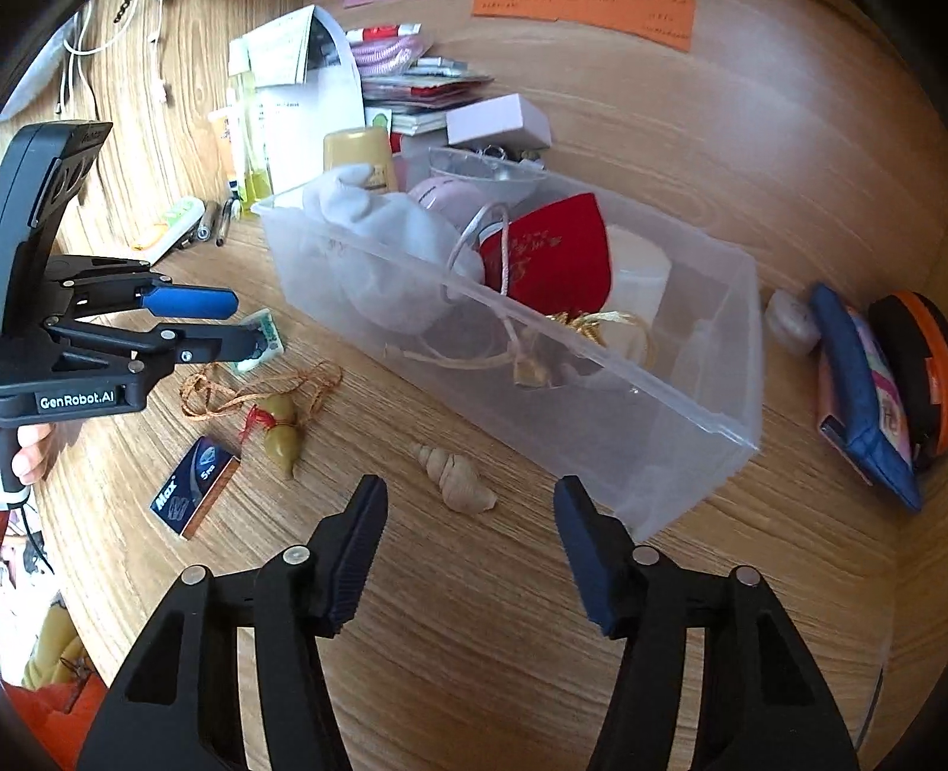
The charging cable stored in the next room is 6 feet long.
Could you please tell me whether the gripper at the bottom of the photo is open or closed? It is open.
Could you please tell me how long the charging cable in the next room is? 6 feet
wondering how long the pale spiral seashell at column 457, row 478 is 3.1 cm.
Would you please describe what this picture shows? Two black grippers are over a wooden surface with a spiral seashell, a small gourd-shaped ornament on a cord, a small dark blue box and a clear plastic bin holding a red pouch and other items.
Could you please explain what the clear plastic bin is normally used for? It is normally used for storing and organising small items.
